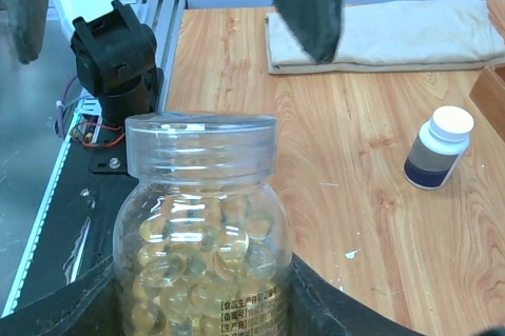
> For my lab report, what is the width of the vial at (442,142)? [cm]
4.8 centimeters.
